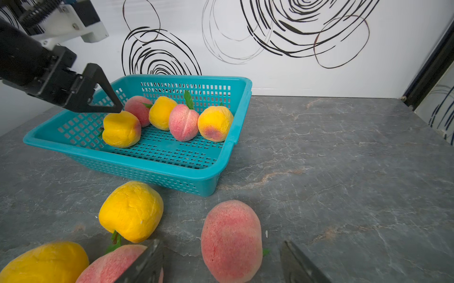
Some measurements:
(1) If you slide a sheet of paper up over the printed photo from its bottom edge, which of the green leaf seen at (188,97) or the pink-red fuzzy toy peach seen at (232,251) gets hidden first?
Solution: the pink-red fuzzy toy peach
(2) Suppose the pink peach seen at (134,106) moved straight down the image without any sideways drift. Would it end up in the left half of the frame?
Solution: yes
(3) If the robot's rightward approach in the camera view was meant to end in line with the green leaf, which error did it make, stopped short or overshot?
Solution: overshot
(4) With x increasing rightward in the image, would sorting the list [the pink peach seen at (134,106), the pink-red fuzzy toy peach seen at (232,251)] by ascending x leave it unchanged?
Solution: yes
